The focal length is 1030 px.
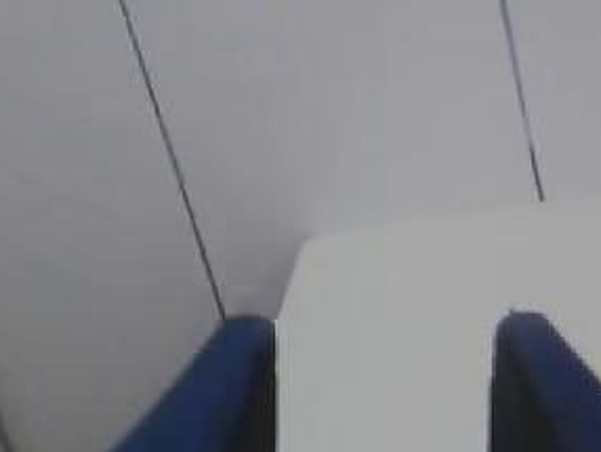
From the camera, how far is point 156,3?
1093mm

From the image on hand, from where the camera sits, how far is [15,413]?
4.560 feet

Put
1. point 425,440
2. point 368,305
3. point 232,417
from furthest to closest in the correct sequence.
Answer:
1. point 368,305
2. point 425,440
3. point 232,417

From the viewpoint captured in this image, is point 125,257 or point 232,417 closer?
point 232,417

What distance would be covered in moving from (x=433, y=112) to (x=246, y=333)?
102.0 cm

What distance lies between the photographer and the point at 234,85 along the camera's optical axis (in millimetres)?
1128

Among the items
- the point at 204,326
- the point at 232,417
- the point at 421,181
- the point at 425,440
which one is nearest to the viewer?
the point at 232,417

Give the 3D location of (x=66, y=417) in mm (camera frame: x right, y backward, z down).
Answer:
(-297, -1382, 241)

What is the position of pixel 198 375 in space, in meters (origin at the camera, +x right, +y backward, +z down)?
(-0.010, -0.104, 0.014)

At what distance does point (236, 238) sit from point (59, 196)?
0.210m

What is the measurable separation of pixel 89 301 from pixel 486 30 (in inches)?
23.06

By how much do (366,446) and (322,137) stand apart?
1.324 ft

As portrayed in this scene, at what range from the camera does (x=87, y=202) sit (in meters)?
1.227

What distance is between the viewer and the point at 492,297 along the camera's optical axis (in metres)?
1.001

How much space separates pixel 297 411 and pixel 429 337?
0.472ft

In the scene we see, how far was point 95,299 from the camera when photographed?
128.9 centimetres

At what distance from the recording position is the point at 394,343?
975 millimetres

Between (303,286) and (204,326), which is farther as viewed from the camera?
(204,326)

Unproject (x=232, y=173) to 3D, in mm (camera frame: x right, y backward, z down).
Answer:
(-78, -1182, -60)

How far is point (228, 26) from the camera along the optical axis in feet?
3.592

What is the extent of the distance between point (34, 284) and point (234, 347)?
1226 millimetres

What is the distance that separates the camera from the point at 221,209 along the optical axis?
3.958ft

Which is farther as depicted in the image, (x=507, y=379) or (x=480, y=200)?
(x=480, y=200)
